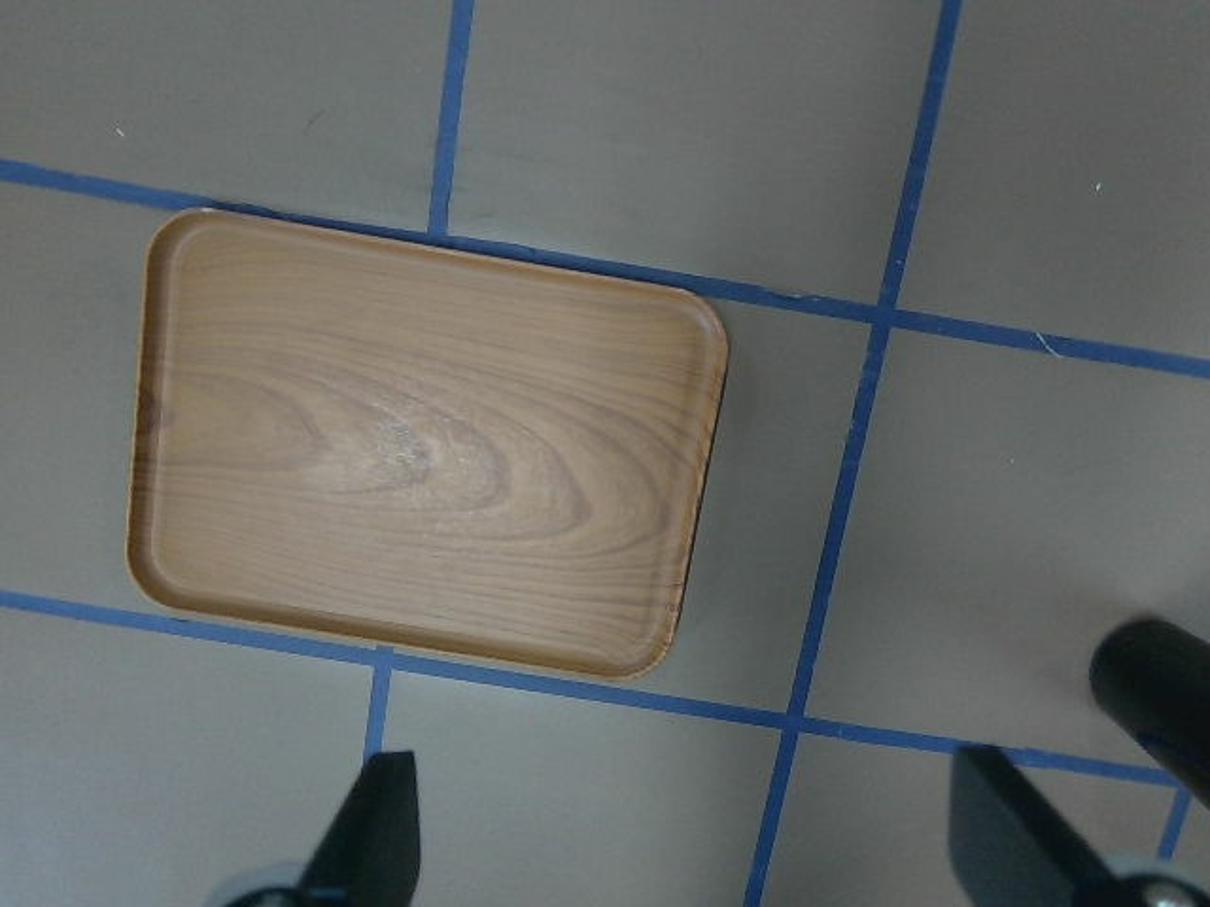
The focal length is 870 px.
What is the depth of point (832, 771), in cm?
52.3
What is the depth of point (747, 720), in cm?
51.7
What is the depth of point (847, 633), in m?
0.51
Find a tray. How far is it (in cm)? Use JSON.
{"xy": [413, 444], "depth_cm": 48.5}
